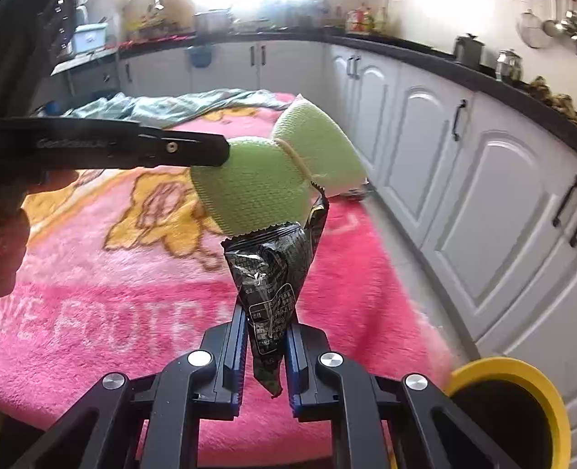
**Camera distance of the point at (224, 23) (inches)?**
51.4 inches

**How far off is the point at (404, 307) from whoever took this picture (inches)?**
8.8 inches

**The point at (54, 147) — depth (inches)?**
2.5 inches

